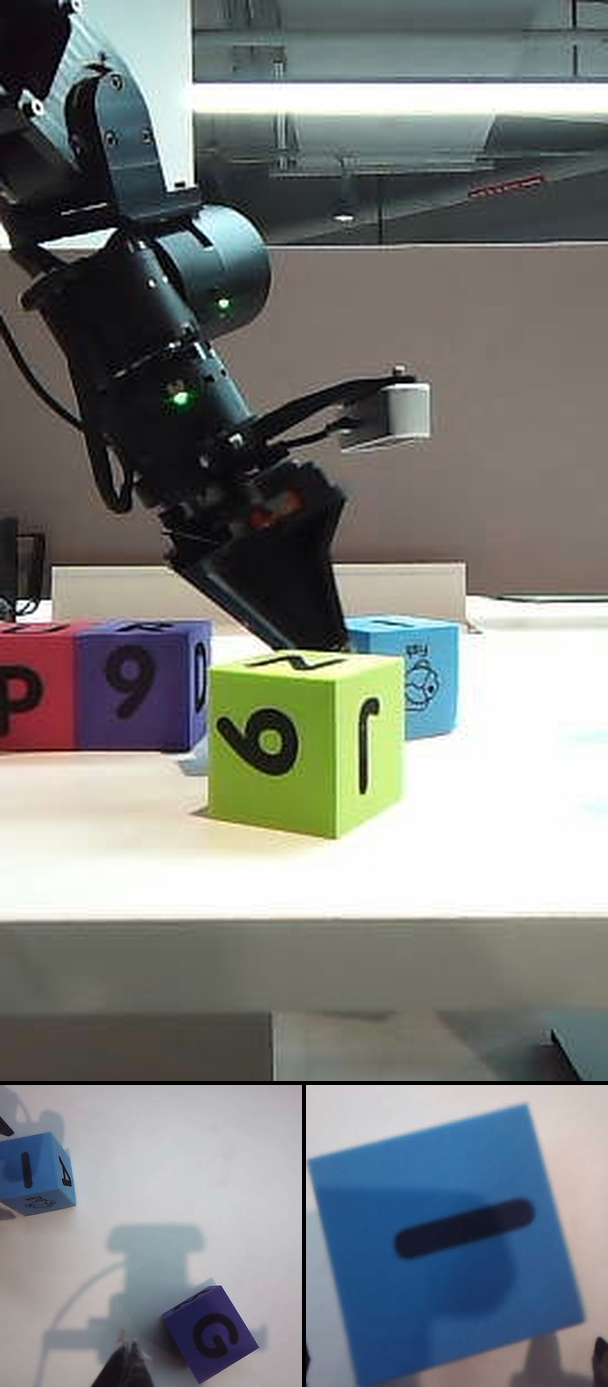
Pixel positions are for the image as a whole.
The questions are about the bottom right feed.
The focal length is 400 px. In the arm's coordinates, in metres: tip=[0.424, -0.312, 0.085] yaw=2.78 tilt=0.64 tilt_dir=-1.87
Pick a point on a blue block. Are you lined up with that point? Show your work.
Blue block: pixel (445, 1253)
Going straight down, the gripper lands at: (448, 1351)
Error right in the picture ≈ 0.000 m
Error up in the picture ≈ 0.023 m
Picture right, in the arm's axes = (cos(yaw), sin(yaw)) = (cos(2.78), sin(2.78)) = (-0.935, 0.354)
Picture up, in the arm's axes = (-sin(yaw), cos(yaw)) = (-0.354, -0.935)
Move = error right × picture right + error up × picture up = 0.000 × (-0.935, 0.354) + 0.023 × (-0.354, -0.935) = (-0.008, -0.022) m
New position = tip + move = (0.424, -0.312) + (-0.008, -0.022) = (0.416, -0.334) m
Distance to move = √((-0.008)² + (-0.022)²) = 0.023 m
Lined up (within 0.02 m)? 0.023 ≥ 0.02, so no
